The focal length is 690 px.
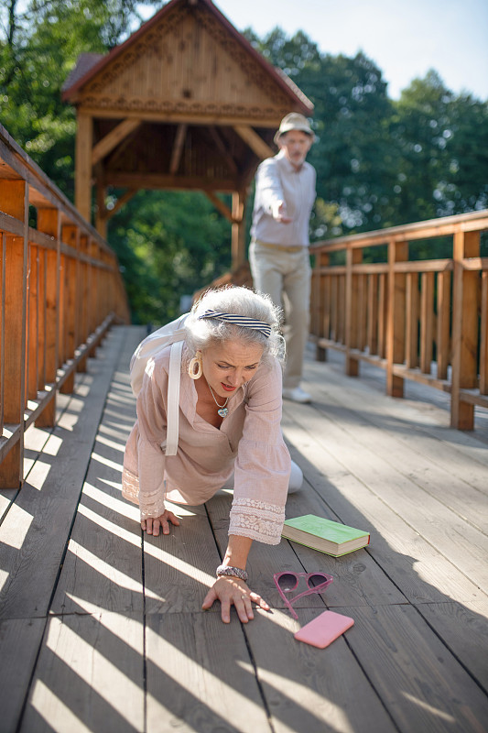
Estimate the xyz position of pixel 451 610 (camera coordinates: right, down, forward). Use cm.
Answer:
(55, 64, 182)

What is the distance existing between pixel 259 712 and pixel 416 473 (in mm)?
1890

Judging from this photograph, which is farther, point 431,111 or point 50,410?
point 431,111

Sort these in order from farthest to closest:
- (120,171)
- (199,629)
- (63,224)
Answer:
(120,171) → (63,224) → (199,629)

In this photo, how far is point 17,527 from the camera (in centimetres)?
227

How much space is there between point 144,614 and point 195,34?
8539 mm

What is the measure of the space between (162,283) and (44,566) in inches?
1215

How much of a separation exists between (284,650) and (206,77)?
8370mm

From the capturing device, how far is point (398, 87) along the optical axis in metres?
36.0

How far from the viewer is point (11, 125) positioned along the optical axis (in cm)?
1466

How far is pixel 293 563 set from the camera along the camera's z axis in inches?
83.0

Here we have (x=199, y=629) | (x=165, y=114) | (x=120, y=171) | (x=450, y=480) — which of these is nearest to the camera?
(x=199, y=629)

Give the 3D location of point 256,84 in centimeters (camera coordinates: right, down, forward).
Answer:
(16, -357, 874)

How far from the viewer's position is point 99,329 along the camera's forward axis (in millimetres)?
6922

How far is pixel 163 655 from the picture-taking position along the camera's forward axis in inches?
60.9

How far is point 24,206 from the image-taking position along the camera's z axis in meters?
2.54

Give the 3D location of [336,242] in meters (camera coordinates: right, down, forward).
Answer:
(0.88, -1.18, 6.56)

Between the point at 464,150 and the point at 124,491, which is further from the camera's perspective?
the point at 464,150

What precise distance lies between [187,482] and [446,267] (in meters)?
2.36

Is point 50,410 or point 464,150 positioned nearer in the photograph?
point 50,410

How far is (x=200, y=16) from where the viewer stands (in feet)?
28.8

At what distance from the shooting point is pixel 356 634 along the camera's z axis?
1.68 m

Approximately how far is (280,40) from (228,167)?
23.3m
